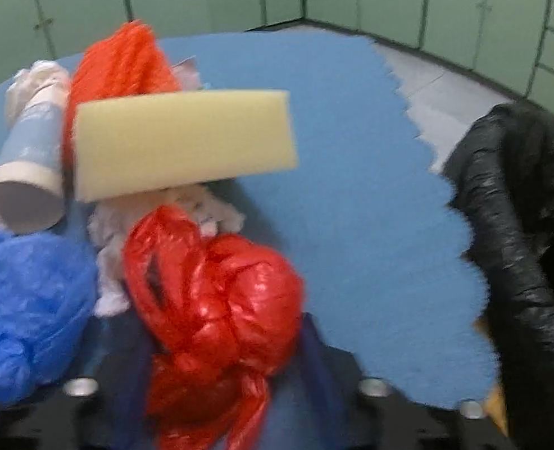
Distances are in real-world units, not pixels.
Distance (the spot at pixel (400, 50), the spot at pixel (422, 208)): 2170 millimetres.
foreground pick, the spot at pixel (305, 83) vs the spot at pixel (179, 232): The spot at pixel (179, 232).
Euclidean distance the spot at pixel (269, 123) to the spot at pixel (305, 83): 181 millimetres.
the spot at pixel (279, 205) to the spot at pixel (344, 45) straight line: 293 millimetres.
estimated depth of the spot at pixel (400, 50): 1904 millimetres.
distance camera to the spot at pixel (269, 123): 136 millimetres.
the spot at pixel (279, 205) distance from lens: 184 millimetres.
